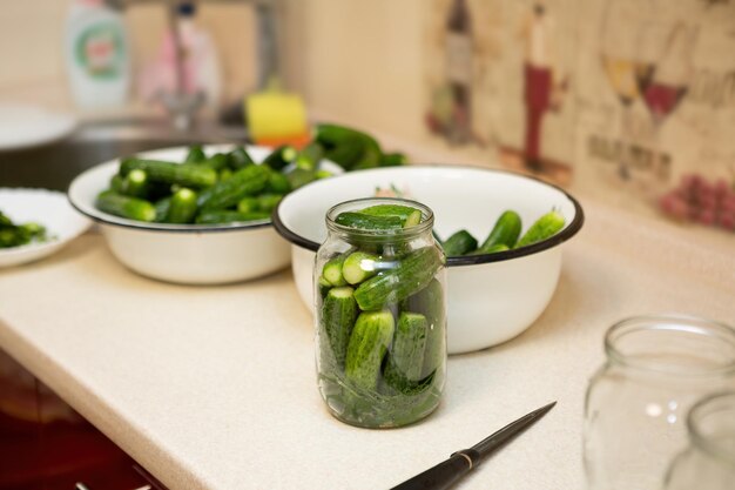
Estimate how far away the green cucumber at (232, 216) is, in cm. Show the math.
Endpoints: (195, 218), (269, 214)
Real size ≈ 9.3 cm
Size in the image = √((269 - 195)² + (218 - 214)²) = 74 px
Focal length ≈ 1010 px
Depth = focal length · real size / size in the image = 1010 · 9.3 / 74 = 126.9 cm
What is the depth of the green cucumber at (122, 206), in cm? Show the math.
Endpoints: (96, 199), (156, 215)
Real size ≈ 7.9 cm
Size in the image = √((156 - 96)² + (215 - 199)²) = 62 px
Depth = focal length · real size / size in the image = 1010 · 7.9 / 62 = 128.7 cm
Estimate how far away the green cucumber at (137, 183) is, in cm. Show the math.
Endpoints: (136, 168), (136, 197)
Real size ≈ 3.7 cm
Size in the image = 197 - 168 = 29 px
Depth = focal length · real size / size in the image = 1010 · 3.7 / 29 = 128.9 cm
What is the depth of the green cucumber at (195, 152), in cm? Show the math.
Endpoints: (185, 158), (206, 158)
Real size ≈ 3.0 cm
Size in the image = 206 - 185 = 21 px
Depth = focal length · real size / size in the image = 1010 · 3.0 / 21 = 144.3 cm
